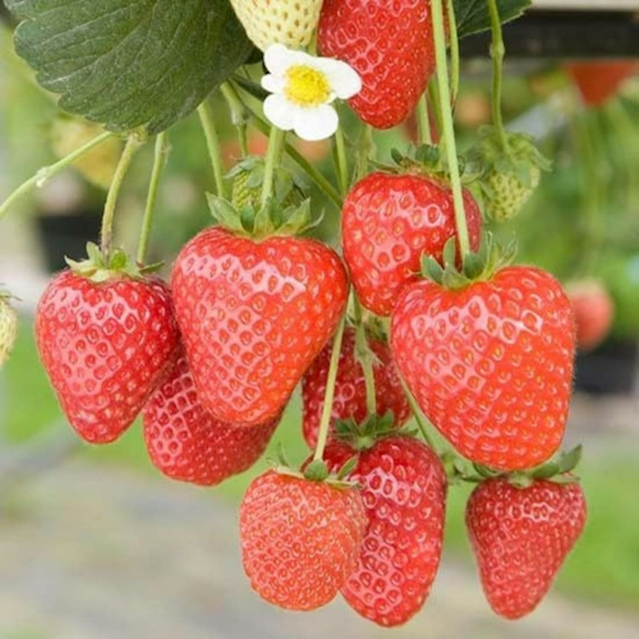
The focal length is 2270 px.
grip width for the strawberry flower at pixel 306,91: 20 mm.
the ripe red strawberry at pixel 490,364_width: 38 mm.
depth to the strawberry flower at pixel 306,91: 507 mm.
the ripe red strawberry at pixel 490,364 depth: 498 mm.
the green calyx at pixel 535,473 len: 30 mm.
